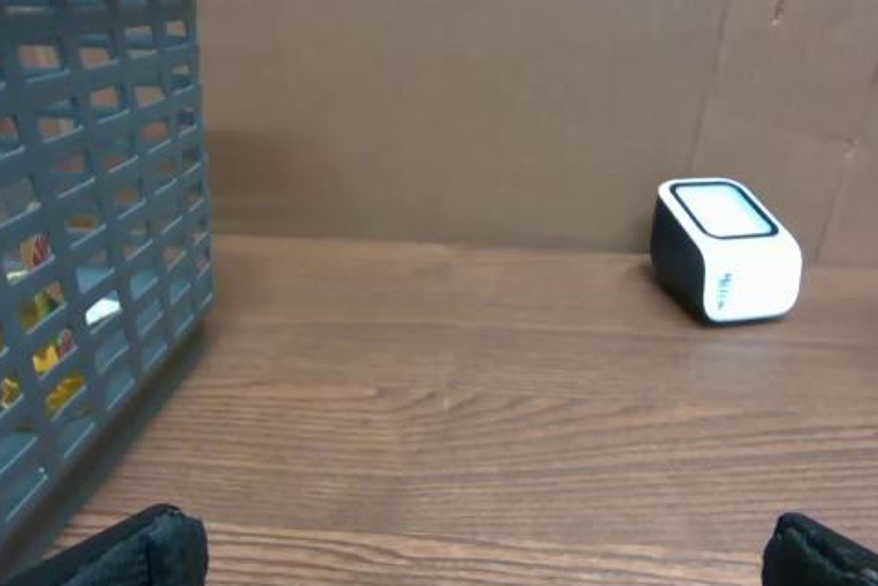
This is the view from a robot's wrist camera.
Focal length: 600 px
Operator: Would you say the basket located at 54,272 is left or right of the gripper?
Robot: The answer is left.
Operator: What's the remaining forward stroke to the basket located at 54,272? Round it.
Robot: Looks like 16 cm.
